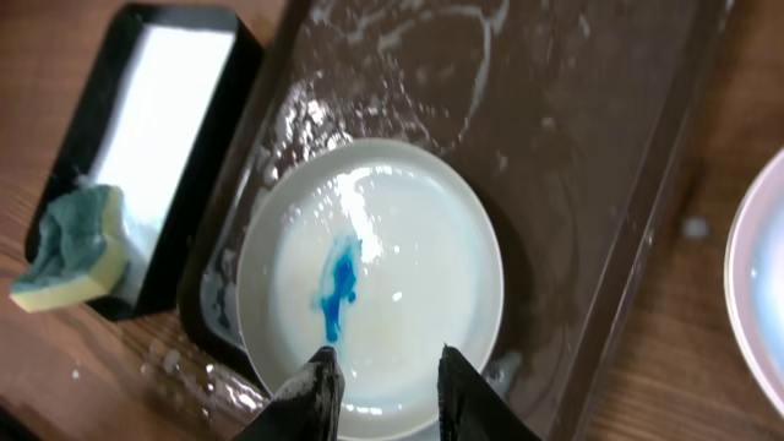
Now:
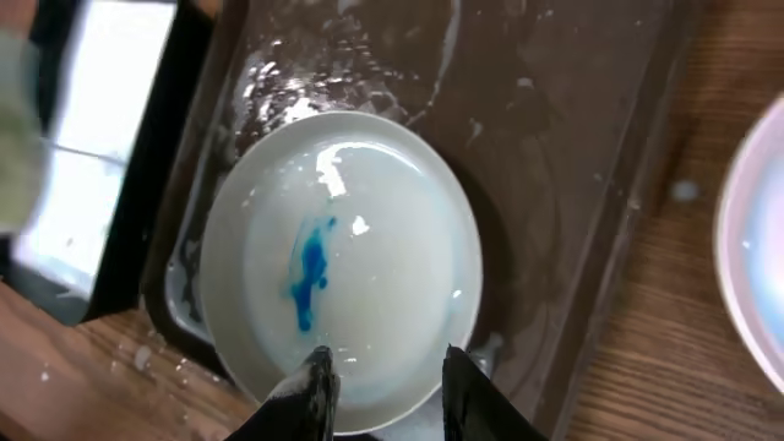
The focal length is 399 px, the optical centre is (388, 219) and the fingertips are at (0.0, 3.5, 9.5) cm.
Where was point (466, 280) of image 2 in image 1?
[488, 300]
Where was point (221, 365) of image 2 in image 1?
[247, 371]
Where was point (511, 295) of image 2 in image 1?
[530, 316]
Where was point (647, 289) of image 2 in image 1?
[660, 318]
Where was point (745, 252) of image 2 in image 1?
[751, 281]
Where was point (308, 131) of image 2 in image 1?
[344, 156]
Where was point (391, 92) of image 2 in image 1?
[423, 124]
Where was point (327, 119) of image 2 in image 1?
[363, 146]
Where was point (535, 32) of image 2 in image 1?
[559, 78]
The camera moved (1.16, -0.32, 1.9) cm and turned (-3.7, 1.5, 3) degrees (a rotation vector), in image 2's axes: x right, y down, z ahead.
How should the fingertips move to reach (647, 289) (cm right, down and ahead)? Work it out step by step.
Same point in image 1: (660, 318)
Lens distortion: small
With the camera's turn undone = (660, 318) rotated by (3.7, -1.5, -3) degrees = (646, 276)
Parallax in y = 276 - 289 = -13 px
Pixels from centre = 276 - 219 = 57 px
Depth = (focal length × move down - pixels from centre × move ahead) / parallax = (399 × (-0.32) - 57 × 1.9) / (-13) = (-127.68 - 108.3) / (-13) = -235.98 / (-13) = 18.2 cm
Right of the camera ≈ 12.0 cm
Down from the camera ≈ 3.3 cm
Offset = (right, down, depth) - fingertips = (12.0, 3.3, 18.2) - (0.0, 3.5, 9.5) = (12.0, -0.2, 8.7) cm
Is that point where the fingertips would close? no
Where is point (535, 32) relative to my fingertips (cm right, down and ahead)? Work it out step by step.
Same point in image 1: (559, 78)
Lens distortion: small
With the camera's turn undone = (559, 78) rotated by (3.7, -1.5, -3) degrees = (543, 41)
Parallax in y = 41 - 32 = 9 px, too small to triangulate
Depth by eye ≈ 21.8 cm
Right of the camera = (x - centre x) × depth / focal length = (535 - 388) × 21.8 / 399 = 8.0 cm
Down from the camera = (y - centre y) × depth / focal length = (32 - 219) × 21.8 / 399 = -10.2 cm
Offset = (right, down, depth) - fingertips = (8.0, -10.2, 21.8) - (0.0, 3.5, 9.5) = (8.0, -13.7, 12.3) cm
Is that point where the fingertips would close? no
